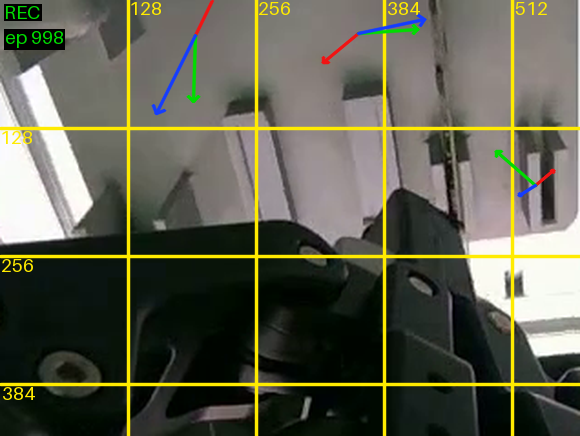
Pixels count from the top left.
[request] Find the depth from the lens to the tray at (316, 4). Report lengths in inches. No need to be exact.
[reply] 11
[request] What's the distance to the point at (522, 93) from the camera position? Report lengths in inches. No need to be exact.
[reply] 11
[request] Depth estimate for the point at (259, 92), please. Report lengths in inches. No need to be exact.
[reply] 11
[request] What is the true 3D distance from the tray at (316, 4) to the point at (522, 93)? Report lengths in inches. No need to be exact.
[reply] 3
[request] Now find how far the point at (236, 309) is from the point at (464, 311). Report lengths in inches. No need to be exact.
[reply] 2
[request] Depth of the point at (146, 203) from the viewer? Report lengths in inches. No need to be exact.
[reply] 13
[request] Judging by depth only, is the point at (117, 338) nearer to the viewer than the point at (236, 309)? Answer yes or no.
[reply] Yes.
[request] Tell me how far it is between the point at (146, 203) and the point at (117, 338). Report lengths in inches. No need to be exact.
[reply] 10
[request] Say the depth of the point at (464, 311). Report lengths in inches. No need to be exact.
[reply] 5
